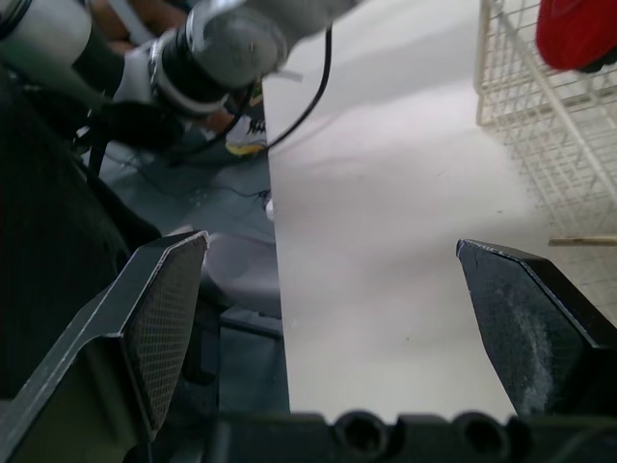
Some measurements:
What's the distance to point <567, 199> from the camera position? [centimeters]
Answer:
About 23.4 centimeters from the camera.
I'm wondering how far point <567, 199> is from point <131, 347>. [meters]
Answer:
I'd say 0.259 meters.
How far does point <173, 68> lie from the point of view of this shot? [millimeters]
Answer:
Somewhere near 267 millimeters.
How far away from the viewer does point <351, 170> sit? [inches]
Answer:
12.2 inches, roughly.
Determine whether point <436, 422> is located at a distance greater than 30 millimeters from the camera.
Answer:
yes
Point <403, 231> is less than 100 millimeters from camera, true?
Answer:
no
